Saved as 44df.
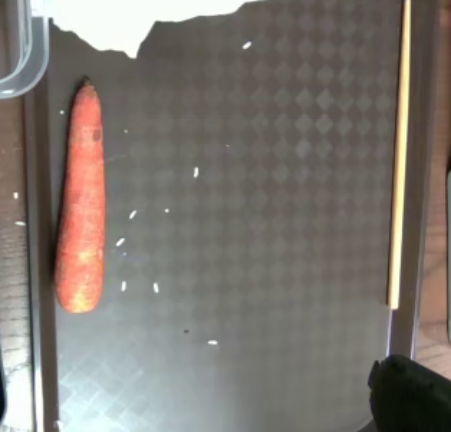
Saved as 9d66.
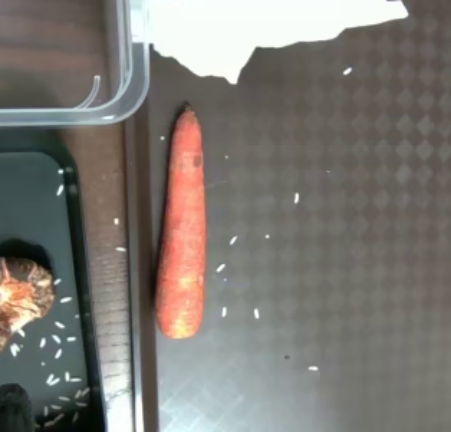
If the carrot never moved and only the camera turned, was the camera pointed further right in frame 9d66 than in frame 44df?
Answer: no
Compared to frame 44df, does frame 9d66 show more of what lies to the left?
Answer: yes
